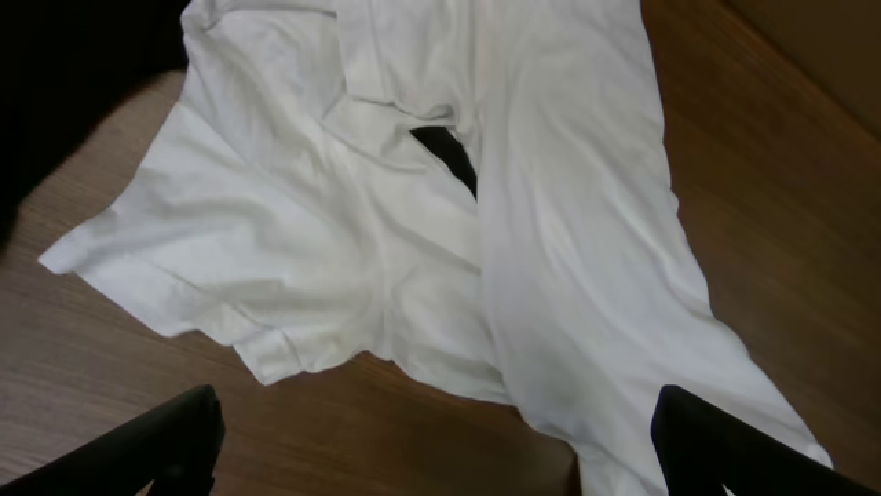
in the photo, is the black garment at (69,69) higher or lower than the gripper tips Higher
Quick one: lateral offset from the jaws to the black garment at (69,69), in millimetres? Left: 204 mm
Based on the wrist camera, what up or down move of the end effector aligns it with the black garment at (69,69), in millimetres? Up: 54 mm
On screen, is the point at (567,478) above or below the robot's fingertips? Below
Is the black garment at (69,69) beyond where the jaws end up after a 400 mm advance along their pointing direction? No
